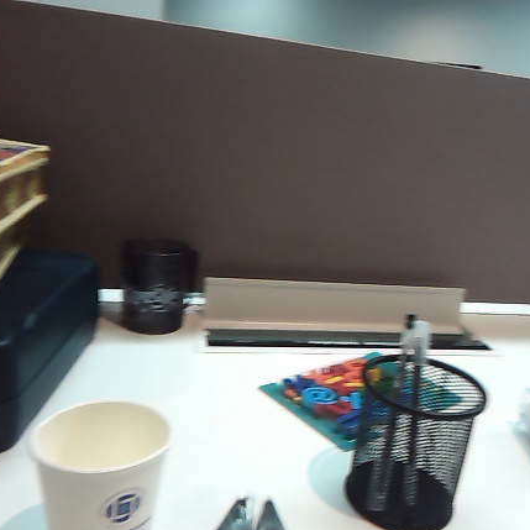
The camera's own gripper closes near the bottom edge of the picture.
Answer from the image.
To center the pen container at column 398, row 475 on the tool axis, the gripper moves 7 centimetres to the right and 22 centimetres down.
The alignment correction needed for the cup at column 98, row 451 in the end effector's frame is 12 centimetres to the left and 17 centimetres down.
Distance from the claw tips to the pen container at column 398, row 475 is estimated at 32 centimetres.
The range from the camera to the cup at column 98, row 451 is 35 centimetres.
